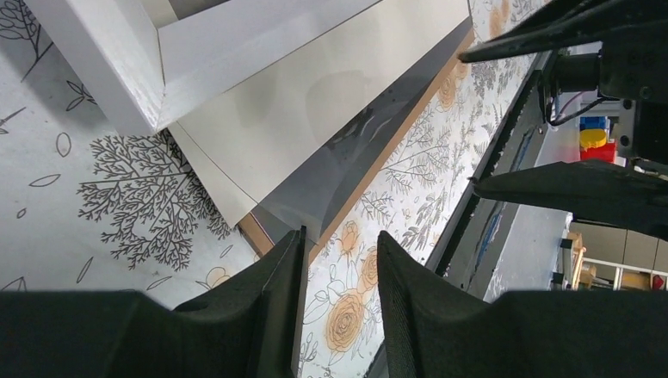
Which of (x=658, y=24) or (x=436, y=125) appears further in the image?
(x=436, y=125)

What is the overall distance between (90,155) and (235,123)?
0.06 meters

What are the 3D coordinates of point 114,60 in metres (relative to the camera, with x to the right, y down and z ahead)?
(-0.056, -0.033, 0.096)

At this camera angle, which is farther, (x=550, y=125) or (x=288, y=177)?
(x=550, y=125)

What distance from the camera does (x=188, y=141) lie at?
0.15 m

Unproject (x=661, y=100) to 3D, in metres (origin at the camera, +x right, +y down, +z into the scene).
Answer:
(0.147, -0.040, 0.159)

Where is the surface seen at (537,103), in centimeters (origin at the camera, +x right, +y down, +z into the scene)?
(32.5, -13.6, 57.6)

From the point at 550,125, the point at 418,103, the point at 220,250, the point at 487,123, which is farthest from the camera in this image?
the point at 550,125

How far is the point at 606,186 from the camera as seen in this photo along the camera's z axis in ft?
0.54

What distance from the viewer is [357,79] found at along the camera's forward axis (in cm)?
22.4

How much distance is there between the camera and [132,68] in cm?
9.9

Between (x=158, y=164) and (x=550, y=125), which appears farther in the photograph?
(x=550, y=125)

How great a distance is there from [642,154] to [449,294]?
0.17m

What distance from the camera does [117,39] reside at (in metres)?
0.10

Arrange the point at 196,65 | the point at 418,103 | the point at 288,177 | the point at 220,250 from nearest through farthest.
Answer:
the point at 196,65 → the point at 220,250 → the point at 288,177 → the point at 418,103

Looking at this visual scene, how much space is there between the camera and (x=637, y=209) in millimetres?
152

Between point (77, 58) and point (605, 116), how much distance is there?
3.710 feet

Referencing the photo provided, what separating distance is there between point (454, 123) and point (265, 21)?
0.25 metres

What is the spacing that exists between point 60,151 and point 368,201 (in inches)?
6.80

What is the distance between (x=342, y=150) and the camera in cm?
21.8

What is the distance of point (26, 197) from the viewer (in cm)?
11.2

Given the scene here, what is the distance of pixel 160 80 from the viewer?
0.345 ft

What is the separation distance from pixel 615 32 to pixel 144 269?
0.652ft
